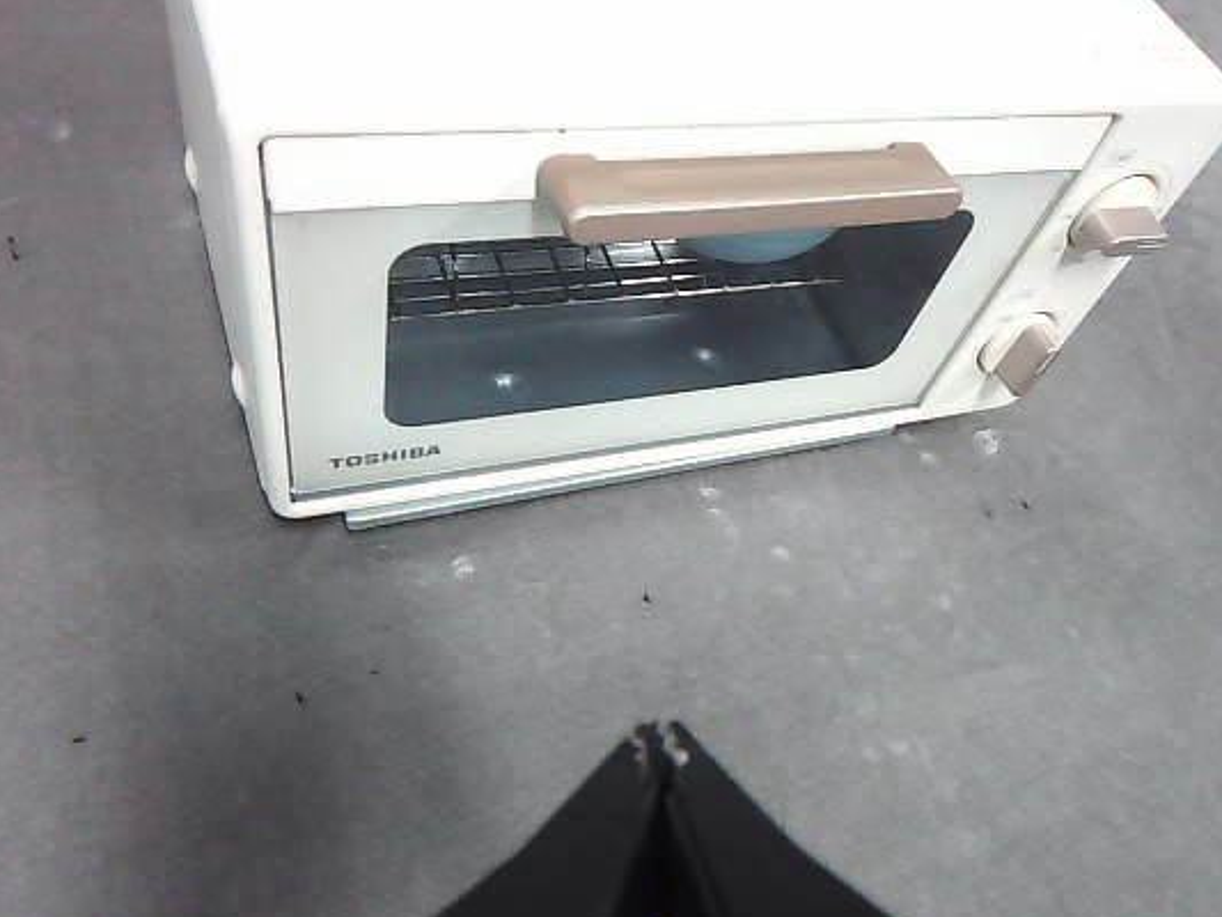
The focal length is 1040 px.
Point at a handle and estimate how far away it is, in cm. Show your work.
Location: (748, 196)
Endpoints: (748, 157), (751, 233)
Span in pixels = √((751 - 748)² + (233 - 157)²) = 76 px
Physical span ≈ 2.4 cm
Depth = focal length × physical span / span in pixels = 1040 × 2.4 / 76 = 32.8 cm
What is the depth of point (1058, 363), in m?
0.616
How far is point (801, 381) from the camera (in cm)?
45.9
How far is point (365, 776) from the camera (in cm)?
38.6
